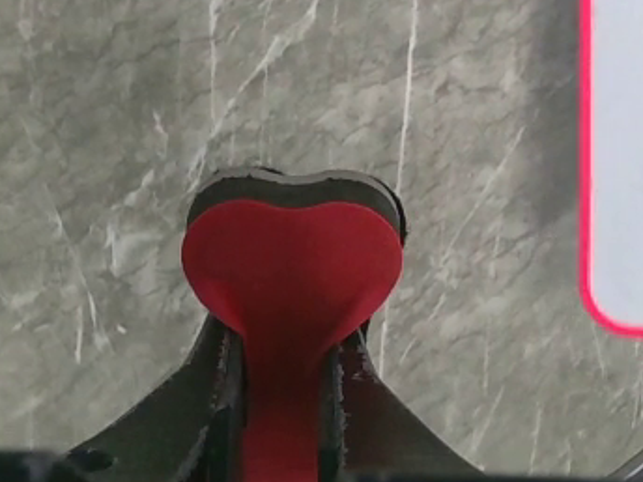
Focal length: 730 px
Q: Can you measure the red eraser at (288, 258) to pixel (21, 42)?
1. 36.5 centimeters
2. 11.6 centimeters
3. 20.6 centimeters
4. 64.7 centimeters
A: 3. 20.6 centimeters
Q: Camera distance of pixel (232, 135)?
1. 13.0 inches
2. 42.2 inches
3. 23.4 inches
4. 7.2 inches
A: 1. 13.0 inches
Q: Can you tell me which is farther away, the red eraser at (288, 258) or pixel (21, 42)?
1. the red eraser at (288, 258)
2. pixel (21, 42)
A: 2. pixel (21, 42)
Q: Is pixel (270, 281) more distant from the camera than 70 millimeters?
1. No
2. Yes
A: 2. Yes
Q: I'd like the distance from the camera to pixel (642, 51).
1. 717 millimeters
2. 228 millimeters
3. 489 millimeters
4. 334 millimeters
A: 4. 334 millimeters
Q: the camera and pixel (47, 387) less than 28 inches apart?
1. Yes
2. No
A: 1. Yes
